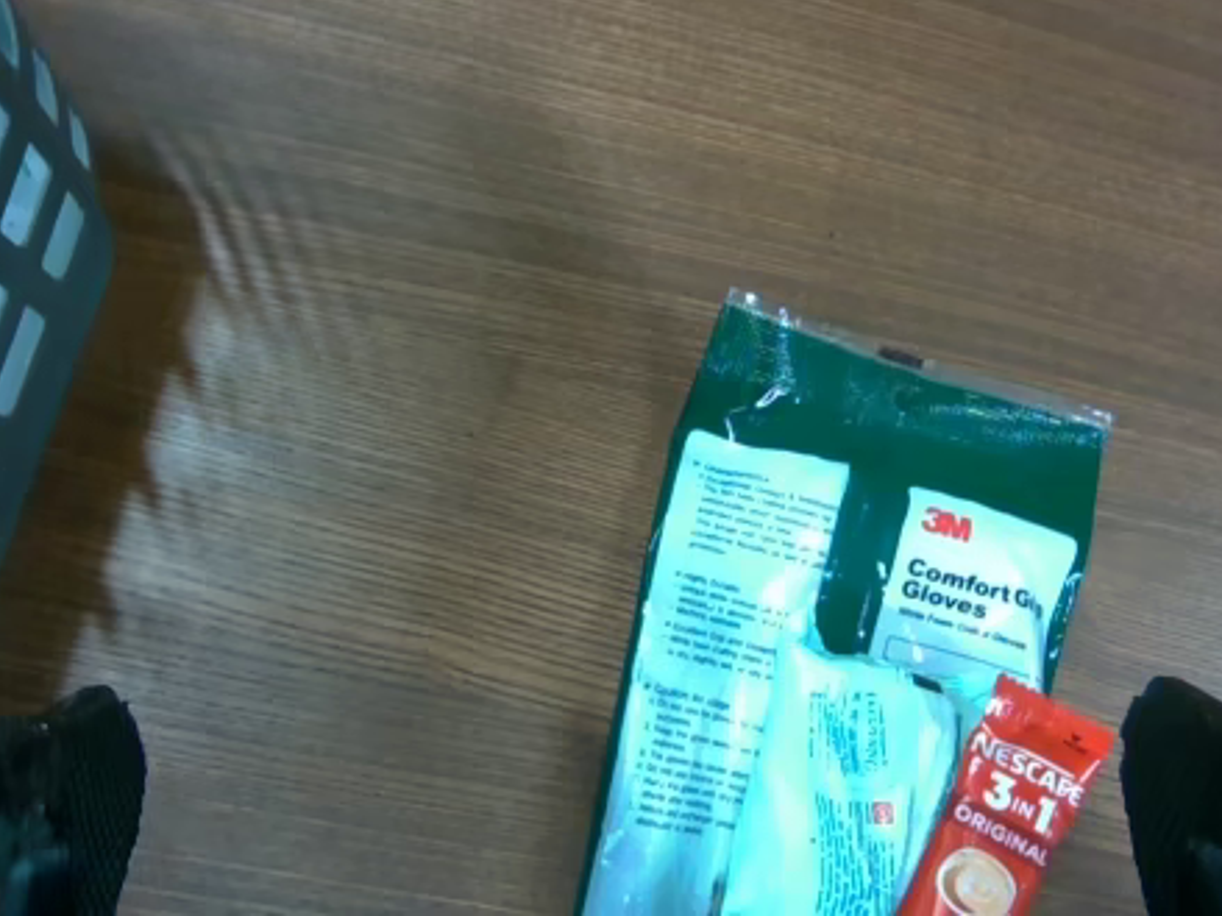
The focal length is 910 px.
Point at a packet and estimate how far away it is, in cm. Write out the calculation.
Position in the image: (1036, 750)
Opposite edges: (953, 796), (1053, 846)
Apparent span = √((1053 - 953)² + (846 - 796)²) = 112 px
True span ≈ 2.7 cm
Depth = focal length · true span / apparent span = 910 · 2.7 / 112 = 21.9 cm
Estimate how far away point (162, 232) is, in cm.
28.5
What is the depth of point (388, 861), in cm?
25.5
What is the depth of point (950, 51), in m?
0.342
